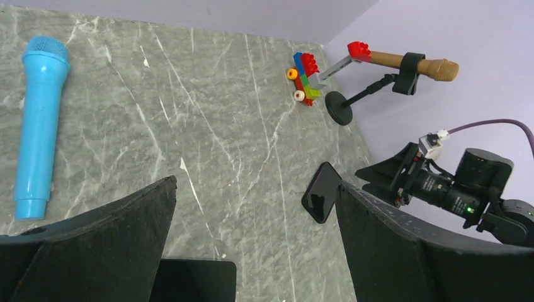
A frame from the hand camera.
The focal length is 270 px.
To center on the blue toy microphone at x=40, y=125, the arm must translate left.
